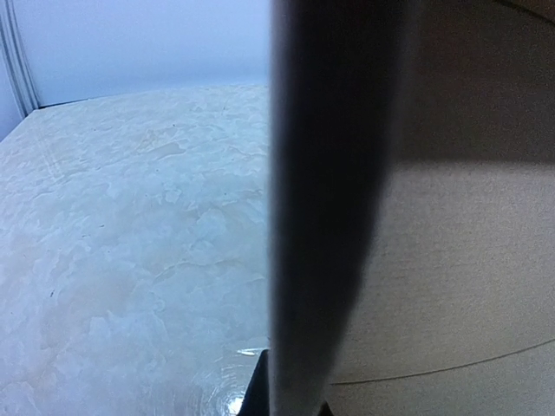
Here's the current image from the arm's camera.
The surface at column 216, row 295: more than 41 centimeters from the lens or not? Nope
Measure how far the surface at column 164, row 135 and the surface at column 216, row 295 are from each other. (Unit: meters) 0.223 meters
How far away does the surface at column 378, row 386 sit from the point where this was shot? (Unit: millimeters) 143 millimeters
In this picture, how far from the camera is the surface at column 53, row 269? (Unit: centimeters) 19.3 centimeters
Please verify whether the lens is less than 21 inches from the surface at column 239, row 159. Yep
